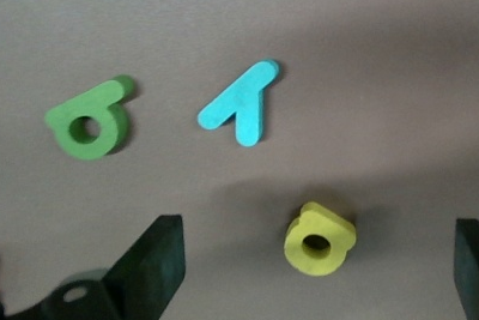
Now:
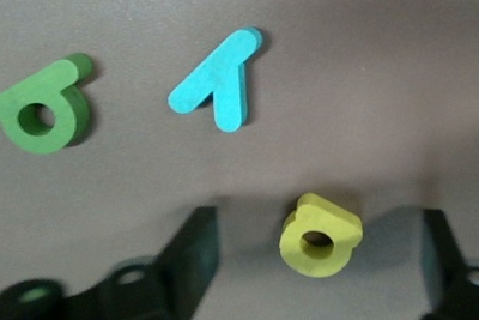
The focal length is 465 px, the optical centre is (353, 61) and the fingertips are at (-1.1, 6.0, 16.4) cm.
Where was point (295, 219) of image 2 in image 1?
[298, 224]
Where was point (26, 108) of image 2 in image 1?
[77, 120]
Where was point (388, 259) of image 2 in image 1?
[377, 261]
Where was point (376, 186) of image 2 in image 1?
[370, 196]
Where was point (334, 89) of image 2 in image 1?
[337, 113]
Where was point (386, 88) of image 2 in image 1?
[380, 113]
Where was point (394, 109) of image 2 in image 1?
[387, 131]
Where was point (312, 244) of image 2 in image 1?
[312, 246]
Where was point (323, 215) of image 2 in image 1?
[323, 221]
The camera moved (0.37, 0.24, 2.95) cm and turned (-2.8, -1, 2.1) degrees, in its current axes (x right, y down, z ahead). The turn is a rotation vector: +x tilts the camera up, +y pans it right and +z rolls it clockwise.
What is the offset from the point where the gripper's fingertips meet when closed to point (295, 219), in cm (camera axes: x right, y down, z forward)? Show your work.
In image 1: (298, 224)
Lens distortion: small
Corrected for the turn = (298, 224) rotated by (2.8, 1, -2.1) degrees = (313, 200)
Disparity in y = 200 − 219 = -19 px
Pixels from centre = 200 − 61 = 139 px
Depth = (focal length × move down − pixels from centre × move ahead) / disparity = (465 × 0.24 − 139 × 2.95) / (-19) = (111.6 − 410.05) / (-19) = -298.45 / (-19) = 15.7 cm
Right of the camera = (x − centre x) × depth / focal length = (295 − 353) × 15.7 / 465 = -2.0 cm
Down from the camera = (y − centre y) × depth / focal length = (219 − 61) × 15.7 / 465 = 5.3 cm
Offset = (right, down, depth) − fingertips = (-2.0, 5.3, 15.7) − (-1.1, 6.0, 16.4) = (-0.9, -0.7, -0.7) cm
Between the fingers? yes
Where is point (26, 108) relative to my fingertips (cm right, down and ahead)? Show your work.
In image 1: (77, 120)
Lens distortion: small
Corrected for the turn = (77, 120) rotated by (2.8, 1, -2.1) degrees = (91, 106)
Disparity in x = 91 − 26 = 65 px
Pixels from centre = 91 − 353 = -262 px
Depth = (focal length × move right − pixels from centre × move ahead) / disparity = (465 × 0.37 − (-262) × 2.95) / 65 = (172.05 − (-772.9)) / 65 = 944.95 / 65 = 14.5 cm
Right of the camera = (x − centre x) × depth / focal length = (26 − 353) × 14.5 / 465 = -10.2 cm
Down from the camera = (y − centre y) × depth / focal length = (108 − 61) × 14.5 / 465 = 1.5 cm
Offset = (right, down, depth) − fingertips = (-10.2, 1.5, 14.5) − (-1.1, 6.0, 16.4) = (-9.1, -4.5, -1.9) cm
Between the fingers? no
